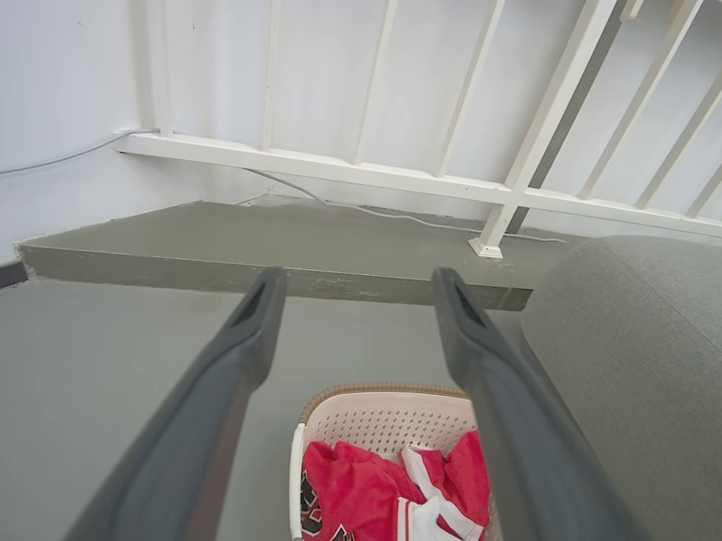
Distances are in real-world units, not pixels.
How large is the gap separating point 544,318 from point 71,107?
88.1 centimetres

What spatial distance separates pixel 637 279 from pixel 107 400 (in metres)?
0.781

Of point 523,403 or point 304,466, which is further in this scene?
point 304,466

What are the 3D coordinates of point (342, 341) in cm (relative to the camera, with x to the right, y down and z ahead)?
(-3.6, 13.8, 72.3)

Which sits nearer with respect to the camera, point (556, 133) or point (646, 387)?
point (646, 387)

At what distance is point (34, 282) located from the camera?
66.6 cm

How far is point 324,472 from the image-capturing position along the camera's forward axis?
44.2 centimetres

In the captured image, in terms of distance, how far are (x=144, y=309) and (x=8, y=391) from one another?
0.230 m

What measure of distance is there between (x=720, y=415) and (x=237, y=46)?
0.975m

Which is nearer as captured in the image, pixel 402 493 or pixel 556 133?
pixel 402 493

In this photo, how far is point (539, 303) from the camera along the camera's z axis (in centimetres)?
66.4

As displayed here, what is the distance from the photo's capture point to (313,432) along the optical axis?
1.576 feet

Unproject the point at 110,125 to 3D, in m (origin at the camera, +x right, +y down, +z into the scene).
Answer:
(-0.462, -0.268, 0.643)

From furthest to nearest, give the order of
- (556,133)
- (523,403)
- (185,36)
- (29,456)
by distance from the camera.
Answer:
1. (556,133)
2. (185,36)
3. (29,456)
4. (523,403)

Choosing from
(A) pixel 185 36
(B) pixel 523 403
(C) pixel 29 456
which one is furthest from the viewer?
(A) pixel 185 36

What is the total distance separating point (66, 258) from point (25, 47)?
35.8 cm

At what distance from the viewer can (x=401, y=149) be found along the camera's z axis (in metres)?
1.036

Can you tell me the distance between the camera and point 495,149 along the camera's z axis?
1.064 m

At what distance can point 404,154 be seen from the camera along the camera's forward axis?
1.043 metres

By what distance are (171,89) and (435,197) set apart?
733 mm

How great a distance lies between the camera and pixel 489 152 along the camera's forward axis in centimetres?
106.7

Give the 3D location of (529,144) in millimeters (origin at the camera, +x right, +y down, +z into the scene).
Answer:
(379, -285, 833)

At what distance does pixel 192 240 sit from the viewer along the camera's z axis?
758mm
